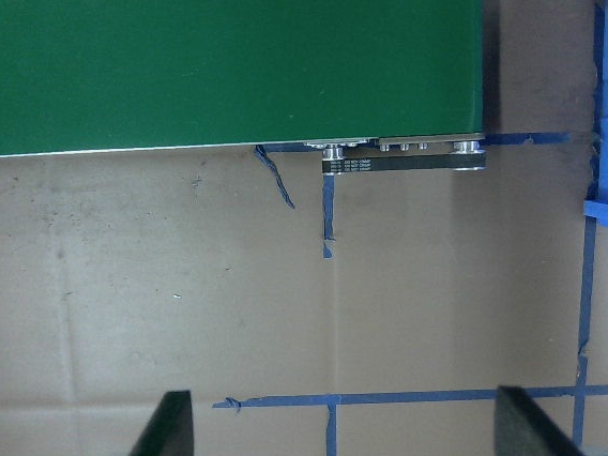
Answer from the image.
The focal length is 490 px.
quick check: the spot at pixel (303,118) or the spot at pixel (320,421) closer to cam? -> spot at pixel (303,118)
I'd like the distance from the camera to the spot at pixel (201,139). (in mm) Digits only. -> 363
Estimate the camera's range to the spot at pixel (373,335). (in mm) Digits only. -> 461
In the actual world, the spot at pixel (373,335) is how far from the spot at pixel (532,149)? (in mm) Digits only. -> 219
